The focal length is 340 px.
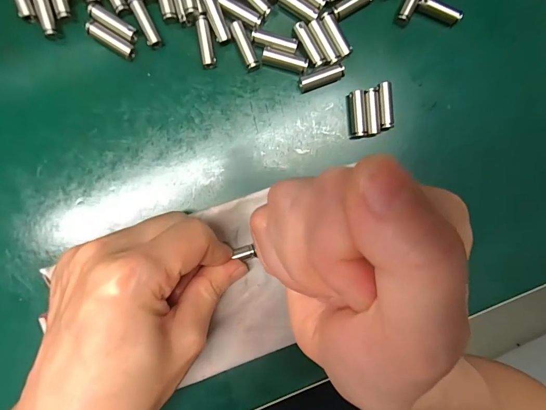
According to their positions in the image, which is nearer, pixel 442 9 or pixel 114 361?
pixel 114 361

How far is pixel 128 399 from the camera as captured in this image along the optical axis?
12.1 centimetres

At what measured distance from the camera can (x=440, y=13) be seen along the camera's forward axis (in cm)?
18.5

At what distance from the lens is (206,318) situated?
6.10 inches

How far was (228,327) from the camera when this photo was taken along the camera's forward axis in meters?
0.185

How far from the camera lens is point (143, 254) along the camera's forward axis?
122 mm

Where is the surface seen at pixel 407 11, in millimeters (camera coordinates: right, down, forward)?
(74, -106, 183)

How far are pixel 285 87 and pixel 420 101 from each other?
7.8 cm

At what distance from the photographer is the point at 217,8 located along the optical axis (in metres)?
0.171

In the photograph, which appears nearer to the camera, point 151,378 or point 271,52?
point 151,378

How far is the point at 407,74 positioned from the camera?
0.191 meters

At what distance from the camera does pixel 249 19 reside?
6.95 inches

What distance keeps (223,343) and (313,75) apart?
0.153 meters

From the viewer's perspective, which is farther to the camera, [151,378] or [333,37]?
[333,37]

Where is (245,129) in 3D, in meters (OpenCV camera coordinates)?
(-0.015, -0.042, 0.186)

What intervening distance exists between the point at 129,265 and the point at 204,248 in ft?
0.109

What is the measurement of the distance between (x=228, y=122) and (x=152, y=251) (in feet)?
0.294

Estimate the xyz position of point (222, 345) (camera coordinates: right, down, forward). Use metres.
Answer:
(-0.028, 0.077, 0.184)

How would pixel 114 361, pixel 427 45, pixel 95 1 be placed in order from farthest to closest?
pixel 427 45 → pixel 95 1 → pixel 114 361

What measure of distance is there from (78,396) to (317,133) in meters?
0.159

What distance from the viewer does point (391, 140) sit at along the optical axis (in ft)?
0.624

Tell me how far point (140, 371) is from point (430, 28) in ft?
0.727

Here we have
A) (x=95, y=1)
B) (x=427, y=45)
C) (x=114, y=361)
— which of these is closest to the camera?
(x=114, y=361)
